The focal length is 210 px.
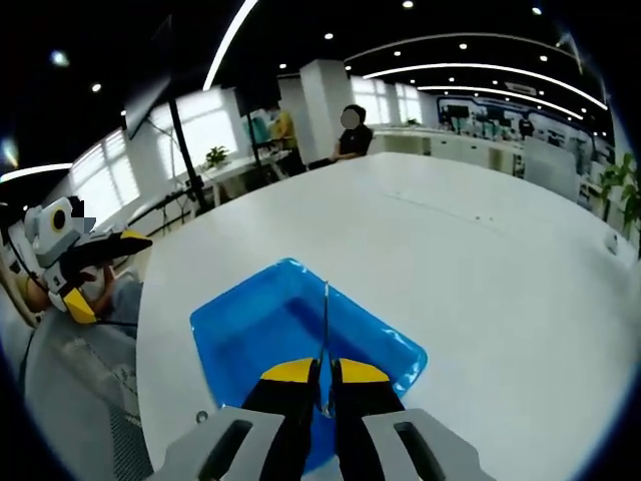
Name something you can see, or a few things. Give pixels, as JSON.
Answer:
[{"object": "slim grey metal tweezers", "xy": [326, 319]}]

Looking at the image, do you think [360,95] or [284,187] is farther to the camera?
[360,95]

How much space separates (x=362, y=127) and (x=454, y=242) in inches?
77.67

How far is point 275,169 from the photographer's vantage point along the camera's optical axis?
83.46 inches

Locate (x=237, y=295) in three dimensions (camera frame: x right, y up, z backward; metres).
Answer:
(-0.085, -0.038, -0.196)

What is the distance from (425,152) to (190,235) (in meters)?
3.653

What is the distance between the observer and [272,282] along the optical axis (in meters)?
0.215

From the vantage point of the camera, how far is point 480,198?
39.8cm

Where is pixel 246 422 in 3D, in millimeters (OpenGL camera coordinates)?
(-23, -50, -46)

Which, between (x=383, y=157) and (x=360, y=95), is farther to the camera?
(x=360, y=95)

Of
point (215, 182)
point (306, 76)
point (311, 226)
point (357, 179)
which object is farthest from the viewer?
point (306, 76)

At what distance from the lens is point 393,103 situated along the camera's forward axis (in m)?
4.703

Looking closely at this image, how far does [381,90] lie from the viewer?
4364 millimetres

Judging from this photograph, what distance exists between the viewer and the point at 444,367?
143mm

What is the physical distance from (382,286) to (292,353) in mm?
127

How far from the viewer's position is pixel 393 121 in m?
4.964

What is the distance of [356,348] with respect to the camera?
0.167 m

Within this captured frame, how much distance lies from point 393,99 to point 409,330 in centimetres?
673.0
